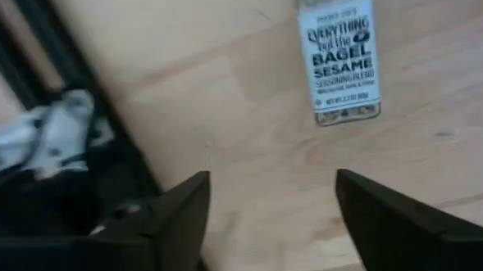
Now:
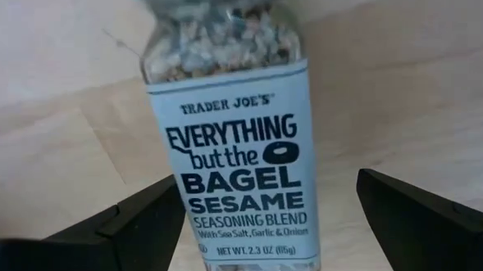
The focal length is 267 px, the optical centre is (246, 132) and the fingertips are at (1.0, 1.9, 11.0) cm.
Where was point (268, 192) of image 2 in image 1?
[355, 59]
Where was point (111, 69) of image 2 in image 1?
[252, 28]
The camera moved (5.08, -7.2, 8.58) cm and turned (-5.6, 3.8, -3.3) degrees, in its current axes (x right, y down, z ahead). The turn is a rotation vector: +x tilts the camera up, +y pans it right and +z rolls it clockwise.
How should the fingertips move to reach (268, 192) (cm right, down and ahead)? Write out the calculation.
Match in image 1: (355, 59)
Lens distortion: small
Without the rotation = (355, 59) rotated by (5.6, -3.8, 3.3) degrees = (343, 38)
Parallax in y = 38 - 192 = -154 px
Pixels from centre = 38 - 132 = -94 px
Depth = (focal length * move down - pixels from centre * move ahead) / parallax = (267 * (-7.2) - (-94) * 8.58) / (-154) = (-1922.4 - (-806.52)) / (-154) = -1115.88 / (-154) = 7.2 cm
Right of the camera = (x - centre x) * depth / focal length = (268 - 246) * 7.2 / 267 = 0.6 cm
Down from the camera = (y - centre y) * depth / focal length = (192 - 132) * 7.2 / 267 = 1.6 cm
From the fingertips = (right, down, depth) - fingertips = (0.6, 1.6, 7.2) - (1.0, 1.9, 11.0) = (-0.4, -0.3, -3.8) cm
Between the fingers? maybe
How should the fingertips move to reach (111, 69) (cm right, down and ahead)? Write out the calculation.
Match in image 1: (252, 28)
Lens distortion: small
Without the rotation = (252, 28) rotated by (5.6, -3.8, 3.3) degrees = (241, -3)
Parallax in x = 241 - 111 = 130 px
Pixels from centre = 241 - 246 = -5 px
Depth = (focal length * move right - pixels from centre * move ahead) / parallax = (267 * 5.08 - (-5) * 8.58) / 130 = (1356.36 - (-42.9)) / 130 = 1399.26 / 130 = 10.8 cm
Right of the camera = (x - centre x) * depth / focal length = (111 - 246) * 10.8 / 267 = -5.5 cm
Down from the camera = (y - centre y) * depth / focal length = (69 - 132) * 10.8 / 267 = -2.5 cm
From the fingertips = (right, down, depth) - fingertips = (-5.5, -2.5, 10.8) - (1.0, 1.9, 11.0) = (-6.5, -4.4, -0.2) cm
Between the fingers? no
